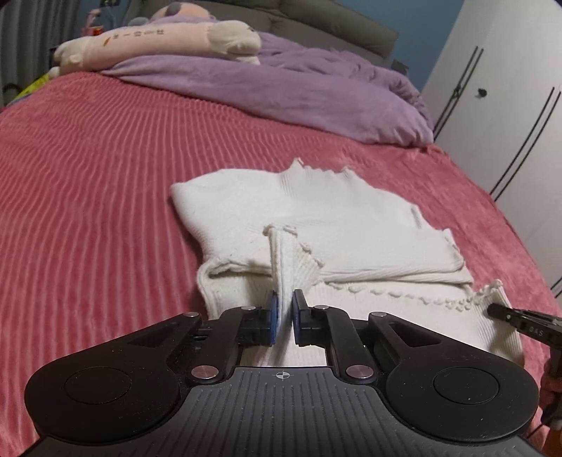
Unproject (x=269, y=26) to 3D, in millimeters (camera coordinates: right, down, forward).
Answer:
(-76, -1271, 1249)

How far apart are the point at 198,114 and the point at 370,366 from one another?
0.536 metres

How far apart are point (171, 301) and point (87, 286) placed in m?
0.078

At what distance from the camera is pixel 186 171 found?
1.063 ft

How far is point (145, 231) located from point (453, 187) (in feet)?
2.737

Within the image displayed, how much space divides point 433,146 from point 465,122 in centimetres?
106.1

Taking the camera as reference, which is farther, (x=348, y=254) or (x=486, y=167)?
(x=486, y=167)

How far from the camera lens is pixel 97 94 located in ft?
1.431

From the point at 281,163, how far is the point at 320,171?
6.5cm

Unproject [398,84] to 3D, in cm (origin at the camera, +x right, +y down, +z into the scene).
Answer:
(45.3, -58.1, 83.6)

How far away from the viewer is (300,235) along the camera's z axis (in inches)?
10.79

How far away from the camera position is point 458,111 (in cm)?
158.1

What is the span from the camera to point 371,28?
4.324 ft

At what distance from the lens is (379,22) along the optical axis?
1353 mm

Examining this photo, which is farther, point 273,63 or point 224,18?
point 224,18

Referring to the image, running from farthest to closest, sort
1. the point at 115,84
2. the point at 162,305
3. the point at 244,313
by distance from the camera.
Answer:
the point at 115,84
the point at 162,305
the point at 244,313

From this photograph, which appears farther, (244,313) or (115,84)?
(115,84)

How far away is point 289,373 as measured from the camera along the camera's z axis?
62 millimetres

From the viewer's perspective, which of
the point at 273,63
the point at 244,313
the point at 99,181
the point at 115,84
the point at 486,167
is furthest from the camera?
the point at 486,167

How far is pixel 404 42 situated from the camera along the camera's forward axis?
1.568 m

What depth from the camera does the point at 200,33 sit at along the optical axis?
1.872ft

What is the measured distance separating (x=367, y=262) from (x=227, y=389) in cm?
24.4

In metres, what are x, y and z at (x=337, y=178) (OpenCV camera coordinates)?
(0.092, -0.090, 0.422)
